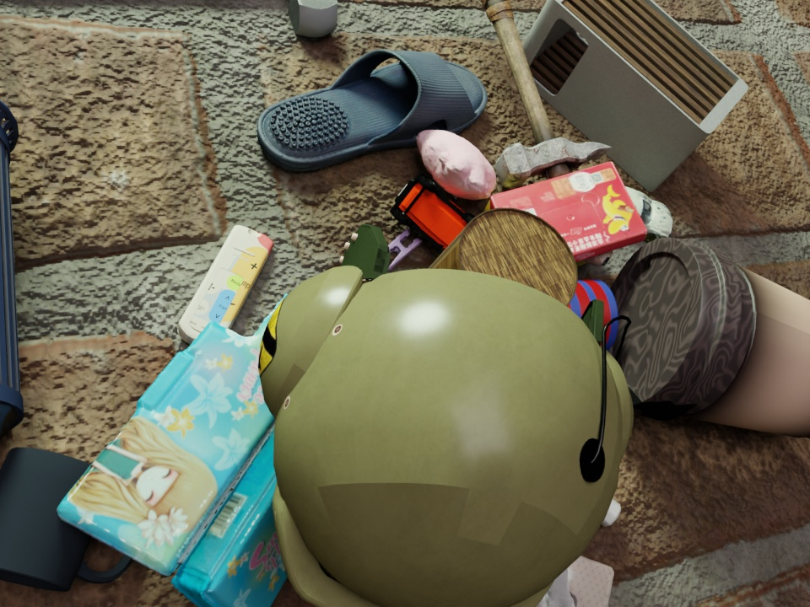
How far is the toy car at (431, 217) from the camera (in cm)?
75.9
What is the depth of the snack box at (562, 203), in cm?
76.2
